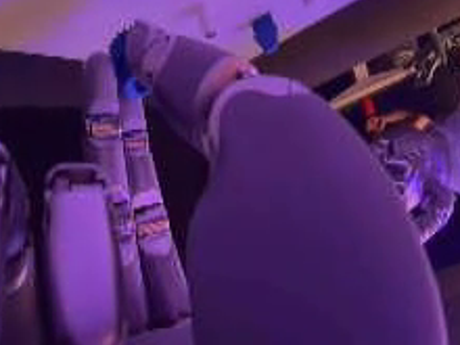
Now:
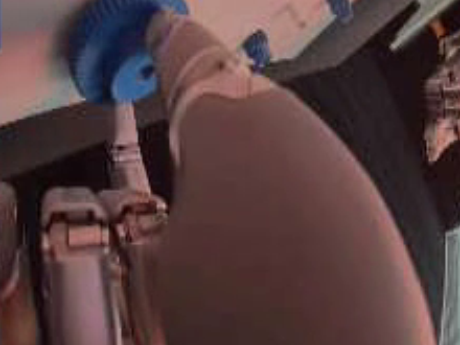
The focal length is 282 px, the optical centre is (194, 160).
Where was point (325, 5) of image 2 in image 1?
[248, 29]
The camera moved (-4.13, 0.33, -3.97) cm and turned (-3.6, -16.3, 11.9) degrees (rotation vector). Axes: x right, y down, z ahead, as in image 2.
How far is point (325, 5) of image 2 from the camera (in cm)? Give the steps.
In image 1: (248, 29)
Lens distortion: too large to triangulate
Estimated depth ≈ 25.3 cm
